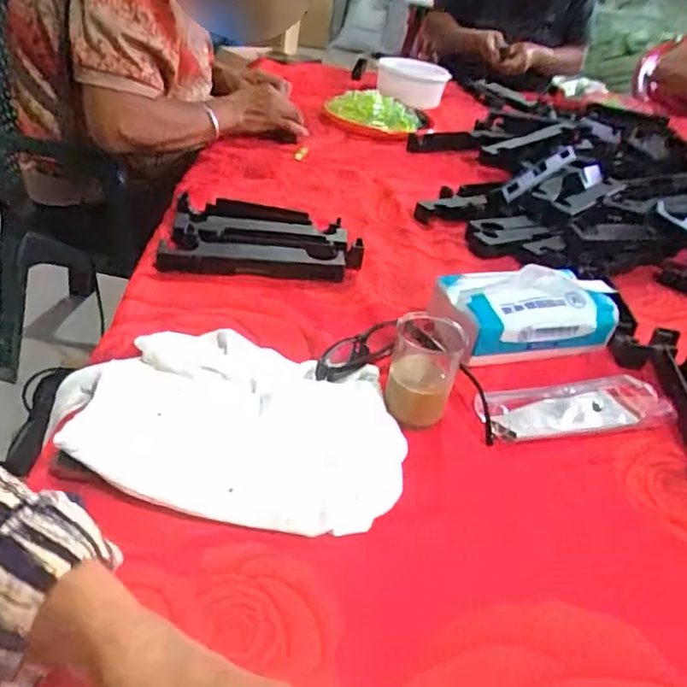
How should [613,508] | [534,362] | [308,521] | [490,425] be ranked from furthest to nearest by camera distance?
[534,362] > [490,425] > [613,508] > [308,521]

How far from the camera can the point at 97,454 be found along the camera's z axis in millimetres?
378

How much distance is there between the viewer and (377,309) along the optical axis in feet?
1.98

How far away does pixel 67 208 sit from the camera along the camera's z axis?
964 mm

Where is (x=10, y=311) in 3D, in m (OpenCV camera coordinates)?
(-0.597, -0.058, 1.078)

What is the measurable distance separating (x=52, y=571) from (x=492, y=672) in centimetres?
22.7

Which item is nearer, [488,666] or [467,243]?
[488,666]

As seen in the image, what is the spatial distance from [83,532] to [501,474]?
0.29m

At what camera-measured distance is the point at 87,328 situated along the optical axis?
1231mm

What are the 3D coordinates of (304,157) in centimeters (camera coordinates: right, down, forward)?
(-6.1, -29.0, 93.7)

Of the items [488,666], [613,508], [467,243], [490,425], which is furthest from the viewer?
[467,243]

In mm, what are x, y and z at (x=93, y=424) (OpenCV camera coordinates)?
(-164, 53, 395)

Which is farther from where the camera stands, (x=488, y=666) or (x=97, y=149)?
(x=97, y=149)

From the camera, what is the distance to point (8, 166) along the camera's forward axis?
3.201 feet

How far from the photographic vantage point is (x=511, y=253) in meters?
0.73

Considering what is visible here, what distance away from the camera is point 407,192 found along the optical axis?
2.825ft

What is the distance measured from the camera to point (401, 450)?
0.43m

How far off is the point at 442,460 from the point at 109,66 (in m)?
0.66

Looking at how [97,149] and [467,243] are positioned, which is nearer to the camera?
[467,243]

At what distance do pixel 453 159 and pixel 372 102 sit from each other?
202 millimetres

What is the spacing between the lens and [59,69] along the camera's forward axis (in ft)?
2.75

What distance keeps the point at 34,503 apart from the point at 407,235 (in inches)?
22.84

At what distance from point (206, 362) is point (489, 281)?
0.838 feet
